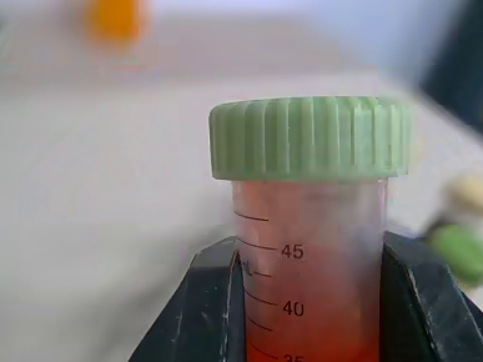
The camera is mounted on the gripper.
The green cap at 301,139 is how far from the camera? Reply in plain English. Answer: About 7.3 centimetres from the camera.
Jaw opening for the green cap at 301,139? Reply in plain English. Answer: Something like 1.2 centimetres.
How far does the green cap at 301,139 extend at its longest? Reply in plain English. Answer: It comes to about 3.3 centimetres.
